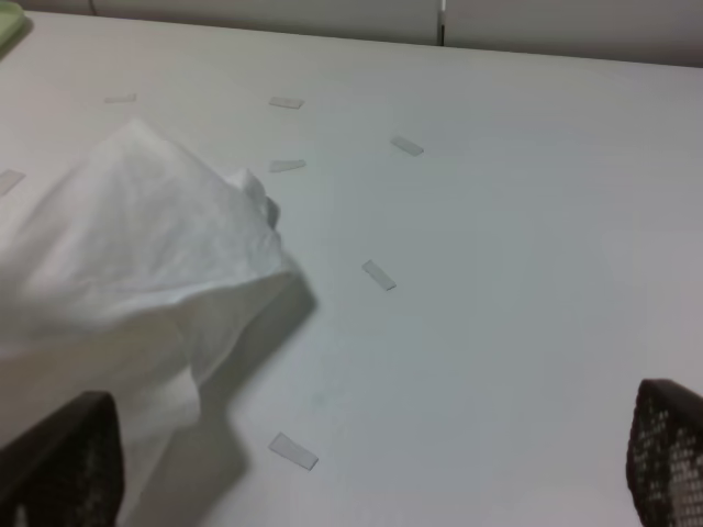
Measured from the camera, the spot at pixel x=130, y=466 is 38.1 cm away.
Depth-wise, of the spot at pixel x=523, y=32 and the spot at pixel x=186, y=391, the nearer is the spot at pixel x=186, y=391.
Seen from the camera, the spot at pixel x=310, y=82 lies at a depth of 65.3 cm.
The vector from the spot at pixel x=523, y=32 to the spot at pixel x=186, y=391 has a length of 48.7 cm.
The spot at pixel x=151, y=444 has a depth from the camera of 39.0 cm.
